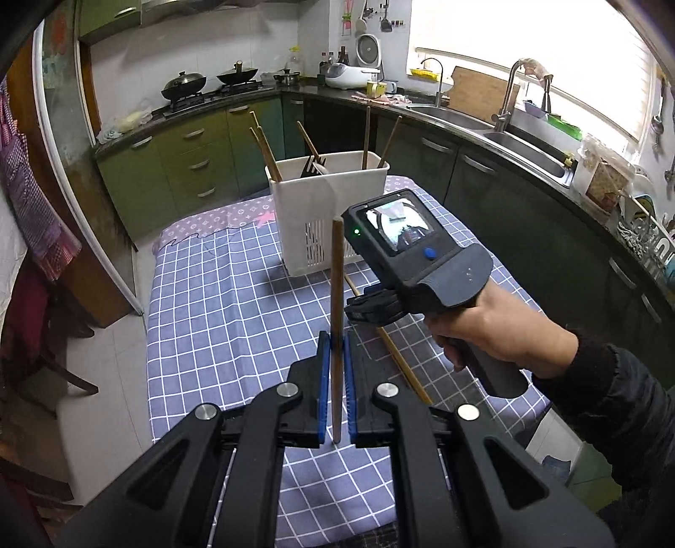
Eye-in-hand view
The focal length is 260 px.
Operator: Estimate the true distance between pixel (407, 427) and pixel (292, 146). Reply in plain English.
Robot: Pixel (407, 427) and pixel (292, 146) are 1883 millimetres apart.
Operator: Find a dark brown wooden chopstick. Give the pixel, then the depth in millimeters.
Robot: (336, 304), 118 millimetres
Operator: the depth at the blue-grey cloth near (236, 304)? Reply in plain English.
Robot: The blue-grey cloth near (236, 304) is at a depth of 343 millimetres.
Operator: Quick one: depth of the holder near (333, 198)? Reply in plain English.
Robot: The distance from the camera to the holder near (333, 198) is 296 millimetres.
